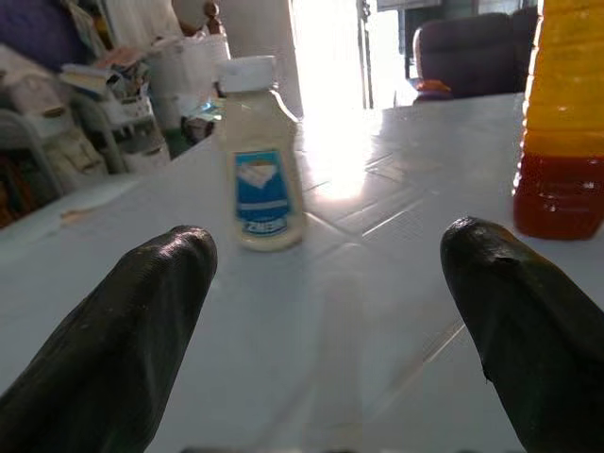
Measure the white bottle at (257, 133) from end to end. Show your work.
True size ≈ 14.2 cm
Opposite edges: (250, 58), (268, 251)
Size in pixels = sqrt((268 - 250)^2 + (251 - 58)^2) = 194 px
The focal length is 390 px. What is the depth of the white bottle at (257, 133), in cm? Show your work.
Depth = focal length * true size / size in pixels = 390 * 14.2 / 194 = 28.5 cm
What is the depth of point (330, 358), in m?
0.20
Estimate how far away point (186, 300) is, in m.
0.08
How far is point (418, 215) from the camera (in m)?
0.33
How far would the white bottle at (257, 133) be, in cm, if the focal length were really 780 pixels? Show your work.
Depth = focal length * true size / size in pixels = 780 * 14.2 / 194 = 57.1 cm
